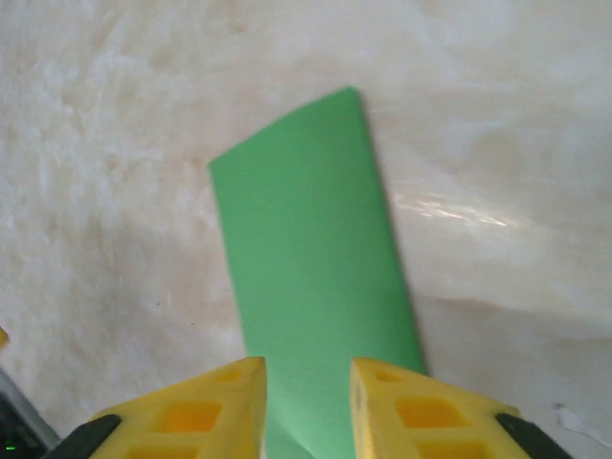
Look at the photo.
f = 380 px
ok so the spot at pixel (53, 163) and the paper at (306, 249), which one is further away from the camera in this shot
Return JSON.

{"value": "spot at pixel (53, 163)"}

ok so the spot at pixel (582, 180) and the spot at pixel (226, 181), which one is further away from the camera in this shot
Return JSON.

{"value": "spot at pixel (226, 181)"}

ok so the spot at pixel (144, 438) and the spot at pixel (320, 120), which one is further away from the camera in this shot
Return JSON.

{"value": "spot at pixel (320, 120)"}

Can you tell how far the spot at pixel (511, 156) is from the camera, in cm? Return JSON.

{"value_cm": 12.9}

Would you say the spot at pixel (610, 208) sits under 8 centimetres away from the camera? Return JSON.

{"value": false}

